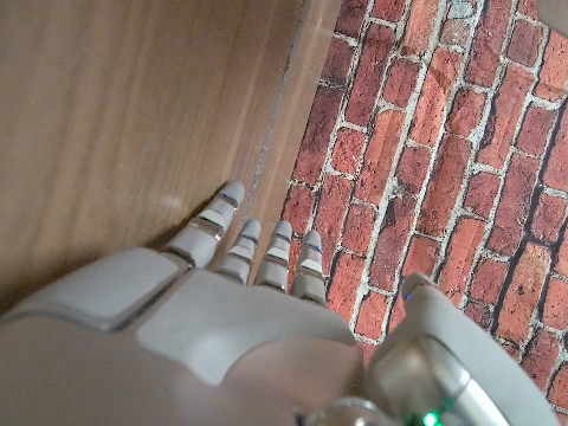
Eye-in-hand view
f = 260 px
Q1. How far away does pixel (469, 36) sit from the point where this was shot?
A1. 496 mm

Q2. Pixel (387, 36) is it farther from camera than pixel (215, 117)?
A2. yep

Q3. Along the viewing direction, how far away is pixel (511, 294)?
A3. 486 mm

Q4. Report the depth value at pixel (529, 240).
A4. 480 mm

Q5. Checking: how far is pixel (335, 191) from my camera right now?
A5. 530 mm

Q6. Looking at this photo, what's the depth of pixel (357, 92)?
A6. 527 mm

